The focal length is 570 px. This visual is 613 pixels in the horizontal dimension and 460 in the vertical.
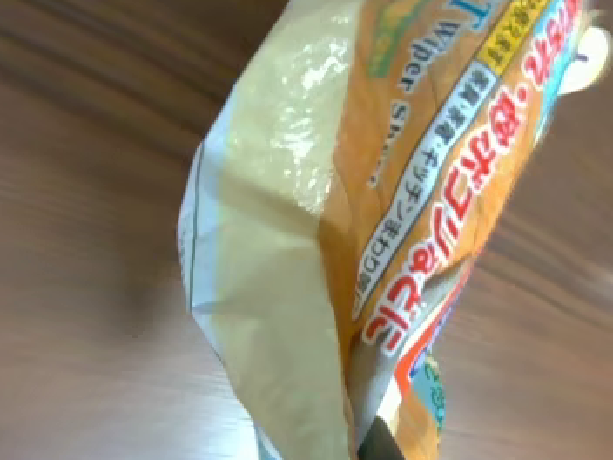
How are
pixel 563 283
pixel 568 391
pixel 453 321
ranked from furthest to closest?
pixel 568 391 → pixel 563 283 → pixel 453 321

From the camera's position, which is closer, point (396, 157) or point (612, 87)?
point (396, 157)

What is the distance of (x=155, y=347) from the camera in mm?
183

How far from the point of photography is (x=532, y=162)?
235 mm

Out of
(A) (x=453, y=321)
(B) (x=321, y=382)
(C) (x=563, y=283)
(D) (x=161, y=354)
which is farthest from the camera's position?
(C) (x=563, y=283)

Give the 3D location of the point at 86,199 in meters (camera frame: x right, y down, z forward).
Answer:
(-0.062, -0.009, 0.163)

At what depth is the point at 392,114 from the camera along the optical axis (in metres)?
0.099

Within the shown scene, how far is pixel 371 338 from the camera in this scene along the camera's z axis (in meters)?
0.088

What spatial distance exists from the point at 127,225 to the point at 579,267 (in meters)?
0.208

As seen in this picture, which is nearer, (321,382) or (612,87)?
(321,382)

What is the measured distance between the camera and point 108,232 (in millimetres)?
168

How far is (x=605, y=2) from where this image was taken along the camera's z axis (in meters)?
0.232

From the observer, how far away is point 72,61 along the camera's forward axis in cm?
15.4

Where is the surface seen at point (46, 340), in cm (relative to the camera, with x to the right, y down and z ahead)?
(-7.5, 3.2, 16.8)

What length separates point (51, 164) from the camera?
15.7 centimetres

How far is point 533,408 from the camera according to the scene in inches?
10.86

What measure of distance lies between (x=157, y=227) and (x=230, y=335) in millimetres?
95

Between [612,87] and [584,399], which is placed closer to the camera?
[612,87]

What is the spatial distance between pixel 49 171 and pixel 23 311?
0.132 feet

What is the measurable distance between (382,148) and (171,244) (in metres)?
0.099

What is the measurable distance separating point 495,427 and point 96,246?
0.203 metres

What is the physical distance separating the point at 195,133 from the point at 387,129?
89mm

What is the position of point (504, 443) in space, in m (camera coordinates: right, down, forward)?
(0.098, 0.106, 0.272)
